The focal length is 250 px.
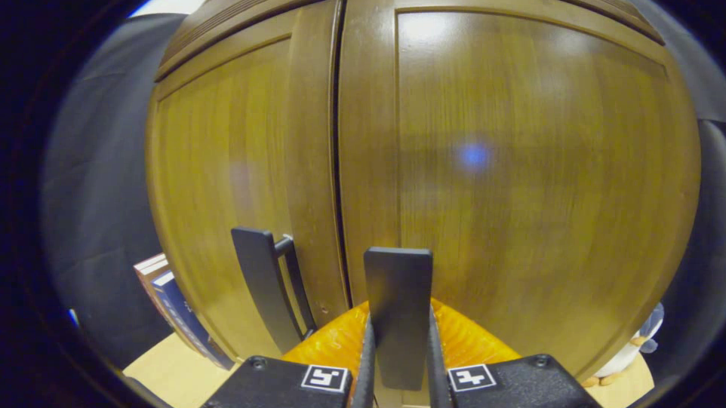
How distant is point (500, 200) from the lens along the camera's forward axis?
0.11 metres

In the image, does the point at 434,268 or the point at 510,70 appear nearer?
the point at 510,70

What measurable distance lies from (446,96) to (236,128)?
0.470 feet

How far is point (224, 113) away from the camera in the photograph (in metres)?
0.15

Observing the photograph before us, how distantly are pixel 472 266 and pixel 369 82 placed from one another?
13.1cm

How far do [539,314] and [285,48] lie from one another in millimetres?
271

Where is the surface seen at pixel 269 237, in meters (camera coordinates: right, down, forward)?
(-0.050, 0.019, 0.119)

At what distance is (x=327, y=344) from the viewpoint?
3.65 inches

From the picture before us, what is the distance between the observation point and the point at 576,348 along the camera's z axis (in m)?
0.11

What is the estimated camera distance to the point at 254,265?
0.412 feet

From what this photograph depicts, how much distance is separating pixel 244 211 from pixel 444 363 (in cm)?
16.7

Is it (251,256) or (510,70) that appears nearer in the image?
(510,70)

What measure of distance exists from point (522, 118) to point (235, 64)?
8.15 inches

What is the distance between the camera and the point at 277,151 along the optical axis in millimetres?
145

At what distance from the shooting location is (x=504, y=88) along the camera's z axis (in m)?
0.09

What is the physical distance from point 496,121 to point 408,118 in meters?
0.04

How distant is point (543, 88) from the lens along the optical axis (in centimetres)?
8.5

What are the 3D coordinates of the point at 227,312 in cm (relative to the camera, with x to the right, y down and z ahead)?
(-16.6, 14.1, 22.4)

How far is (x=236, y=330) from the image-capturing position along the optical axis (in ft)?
0.77

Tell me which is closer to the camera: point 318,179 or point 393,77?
point 393,77

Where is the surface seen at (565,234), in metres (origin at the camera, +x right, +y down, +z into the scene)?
(0.114, 0.019, 0.100)
